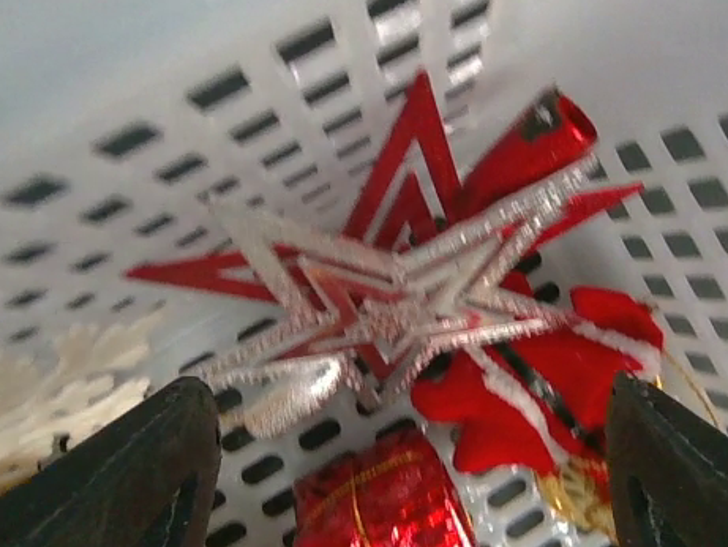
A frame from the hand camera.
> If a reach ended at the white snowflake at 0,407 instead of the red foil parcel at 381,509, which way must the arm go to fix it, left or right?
Right
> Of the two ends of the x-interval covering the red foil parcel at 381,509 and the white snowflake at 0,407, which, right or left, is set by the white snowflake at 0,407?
Left
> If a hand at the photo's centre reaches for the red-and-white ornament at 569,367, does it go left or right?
Right
